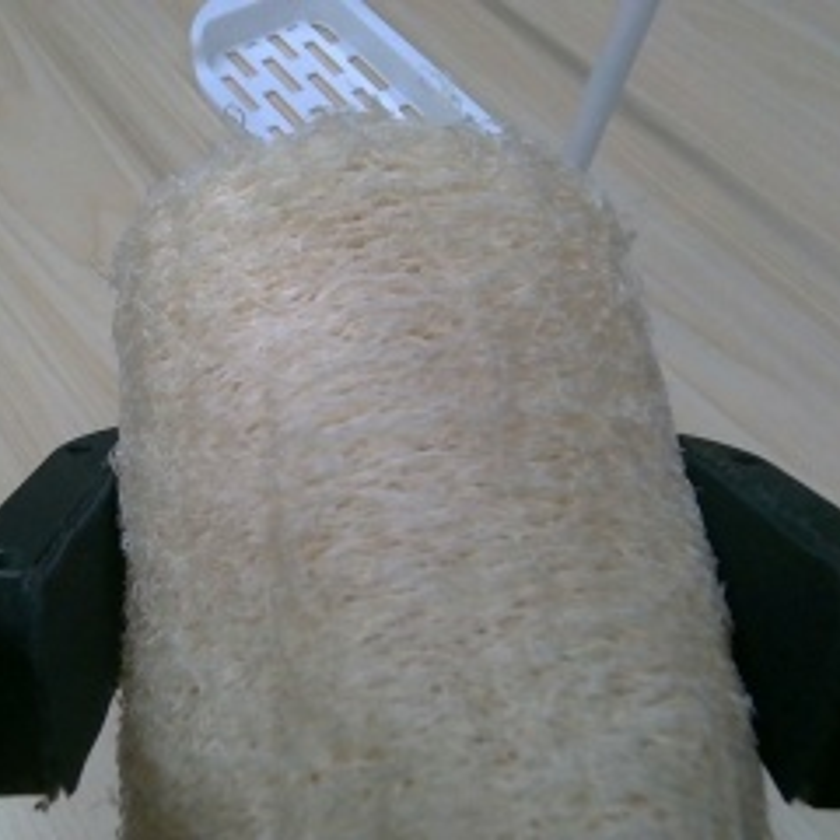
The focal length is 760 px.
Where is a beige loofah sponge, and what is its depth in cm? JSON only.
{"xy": [407, 509], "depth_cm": 6.5}
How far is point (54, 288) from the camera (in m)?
0.23
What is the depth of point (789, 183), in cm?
26.2
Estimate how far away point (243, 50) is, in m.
0.28
